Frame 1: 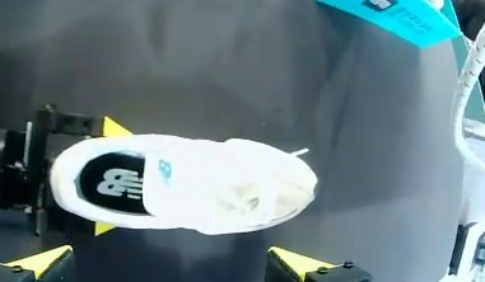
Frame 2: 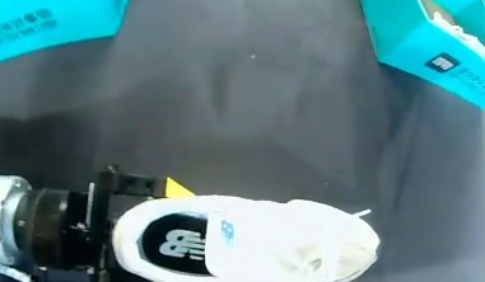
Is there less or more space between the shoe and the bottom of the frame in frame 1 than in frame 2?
more
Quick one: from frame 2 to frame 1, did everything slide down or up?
up
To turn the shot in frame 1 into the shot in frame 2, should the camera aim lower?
no
